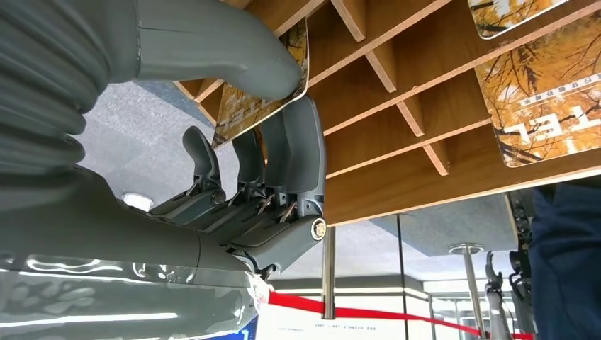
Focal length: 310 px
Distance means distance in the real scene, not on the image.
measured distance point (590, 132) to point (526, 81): 3 cm
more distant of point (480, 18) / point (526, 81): Point (526, 81)
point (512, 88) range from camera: 11 cm
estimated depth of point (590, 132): 10 cm
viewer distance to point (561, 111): 10 cm
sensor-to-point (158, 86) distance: 132 cm
